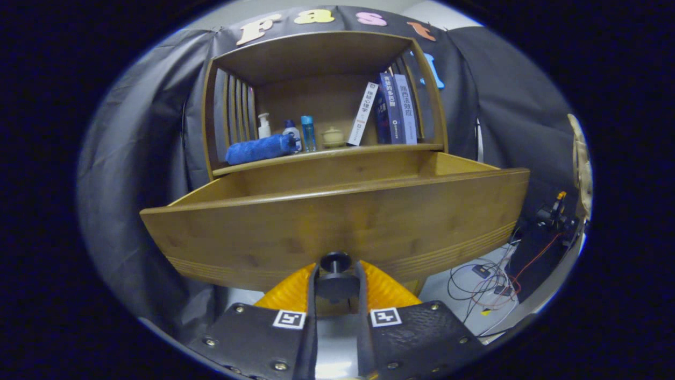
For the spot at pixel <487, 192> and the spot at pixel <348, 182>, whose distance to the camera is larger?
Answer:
spot at pixel <348, 182>
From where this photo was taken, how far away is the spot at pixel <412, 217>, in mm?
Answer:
138
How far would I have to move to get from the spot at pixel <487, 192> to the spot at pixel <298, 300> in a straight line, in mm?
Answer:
201
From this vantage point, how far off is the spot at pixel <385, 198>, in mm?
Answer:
133
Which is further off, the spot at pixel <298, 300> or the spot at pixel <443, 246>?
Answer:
spot at pixel <443, 246>
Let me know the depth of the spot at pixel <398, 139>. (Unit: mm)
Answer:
463
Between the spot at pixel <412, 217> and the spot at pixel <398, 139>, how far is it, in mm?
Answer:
394
